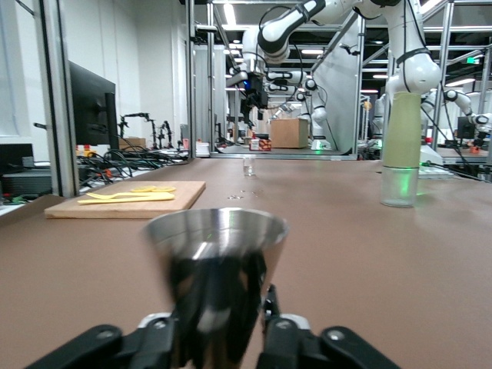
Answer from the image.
Tapping the metal jigger on its left side as the camera sees it: will that move the metal jigger away from the tall green-sleeved bottle seen at 402,142? -> no
Keeping the metal jigger visible while masking the tall green-sleeved bottle seen at 402,142, from which side of the image should a card slide in: right or left? -> right
Sorting the tall green-sleeved bottle seen at 402,142 and the metal jigger by pixel row counted from the top, largest first, which ends up first in the list: the metal jigger or the tall green-sleeved bottle seen at 402,142? -> the metal jigger
Is the sign of range_to(the tall green-sleeved bottle seen at 402,142) minus range_to(the metal jigger) negative or positive? -> positive
For a loop over y counting up from 0 in top-left-origin pixel coordinates, which is reached first, the tall green-sleeved bottle seen at 402,142 or the metal jigger? -> the tall green-sleeved bottle
